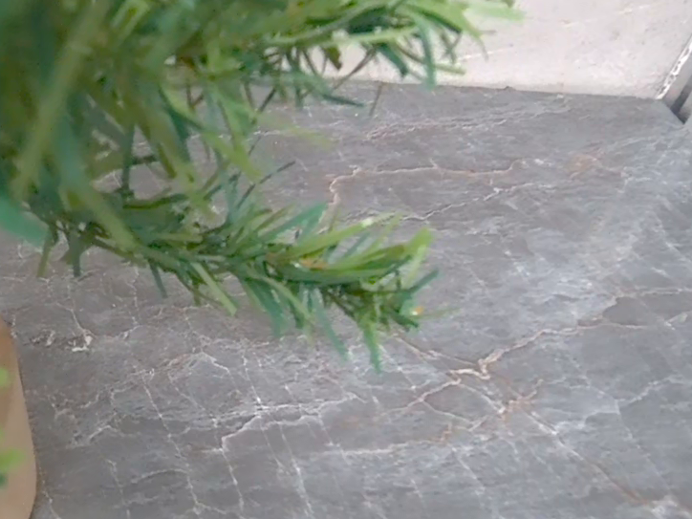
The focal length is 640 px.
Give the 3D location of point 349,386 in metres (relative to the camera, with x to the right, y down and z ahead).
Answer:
(0.000, 0.044, 0.239)

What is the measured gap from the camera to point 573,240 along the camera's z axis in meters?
0.341

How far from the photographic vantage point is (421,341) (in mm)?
266

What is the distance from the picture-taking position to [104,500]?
0.586ft

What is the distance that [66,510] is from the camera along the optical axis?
0.565 ft

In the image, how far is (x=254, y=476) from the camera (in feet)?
0.656

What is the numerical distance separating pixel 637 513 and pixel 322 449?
10.0 centimetres

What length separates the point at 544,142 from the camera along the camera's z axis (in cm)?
40.7

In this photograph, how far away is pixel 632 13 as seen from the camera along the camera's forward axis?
464 millimetres

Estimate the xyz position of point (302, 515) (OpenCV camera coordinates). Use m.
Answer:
(-0.013, 0.074, 0.194)

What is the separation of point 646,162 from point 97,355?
31.5 centimetres

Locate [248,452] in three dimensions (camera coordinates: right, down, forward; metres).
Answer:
(-0.032, 0.059, 0.206)

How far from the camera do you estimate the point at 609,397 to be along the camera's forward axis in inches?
10.52

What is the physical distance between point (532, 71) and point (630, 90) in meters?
0.065

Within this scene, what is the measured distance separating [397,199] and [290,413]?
14.3cm

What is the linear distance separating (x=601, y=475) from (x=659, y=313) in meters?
0.095

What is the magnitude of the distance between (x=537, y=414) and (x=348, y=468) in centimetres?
7.7

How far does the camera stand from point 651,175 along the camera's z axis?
402 mm
